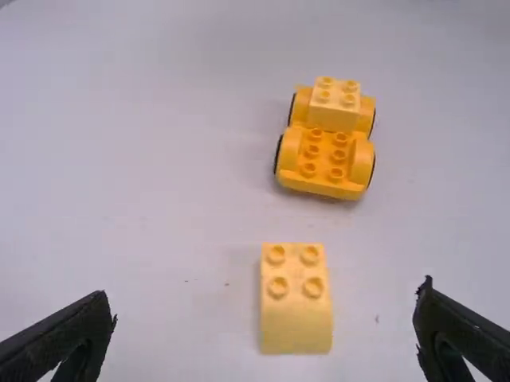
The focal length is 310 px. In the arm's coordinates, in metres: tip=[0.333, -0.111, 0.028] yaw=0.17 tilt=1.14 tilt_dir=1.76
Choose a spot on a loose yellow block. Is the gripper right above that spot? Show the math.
Loose yellow block: at (295, 298)
Spot straight below the gripper: (270, 355)
Offset right in the picture ≈ 0.013 m
Offset up in the picture ≈ 0.021 m
Picture right, in the arm's axes = (cos(yaw), sin(yaw)) = (cos(0.17), sin(0.17)) = (0.986, 0.169)
Picture up, in the arm's axes = (-sin(yaw), cos(yaw)) = (-0.169, 0.986)
Move = offset right × picture right + offset up × picture up = 0.013 × (0.986, 0.169) + 0.021 × (-0.169, 0.986) = (0.009, 0.023) m
Target = tip + move = (0.333, -0.111) + (0.009, 0.023) = (0.342, -0.088) m
Distance to move = √(0.009² + 0.023²) = 0.025 m
Lined up (within 0.02 m)? 0.025 ≥ 0.02, so no
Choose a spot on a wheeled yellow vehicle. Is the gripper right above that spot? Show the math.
Wheeled yellow vehicle: at (328, 142)
Spot straight below the gripper: (270, 355)
Offset right in the picture ≈ 0.042 m
Offset up in the picture ≈ 0.122 m
Picture right, in the arm's axes = (cos(yaw), sin(yaw)) = (cos(0.17), sin(0.17)) = (0.986, 0.169)
Picture up, in the arm's axes = (-sin(yaw), cos(yaw)) = (-0.169, 0.986)
Move = offset right × picture right + offset up × picture up = 0.042 × (0.986, 0.169) + 0.122 × (-0.169, 0.986) = (0.021, 0.127) m
Target = tip + move = (0.333, -0.111) + (0.021, 0.127) = (0.354, 0.016) m
Distance to move = √(0.021² + 0.127²) = 0.129 m
Lined up (within 0.02 m)? 0.129 ≥ 0.02, so no
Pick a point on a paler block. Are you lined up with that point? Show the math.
Paler block: at (335, 107)
Spot straight below the gripper: (270, 355)
Offset right in the picture ≈ 0.047 m
Offset up in the picture ≈ 0.137 m
Picture right, in the arm's axes = (cos(yaw), sin(yaw)) = (cos(0.17), sin(0.17)) = (0.986, 0.169)
Picture up, in the arm's axes = (-sin(yaw), cos(yaw)) = (-0.169, 0.986)
Move = offset right × picture right + offset up × picture up = 0.047 × (0.986, 0.169) + 0.137 × (-0.169, 0.986) = (0.023, 0.143) m
Target = tip + move = (0.333, -0.111) + (0.023, 0.143) = (0.356, 0.032) m
Distance to move = √(0.023² + 0.143²) = 0.145 m
Lined up (within 0.02 m)? 0.145 ≥ 0.02, so no
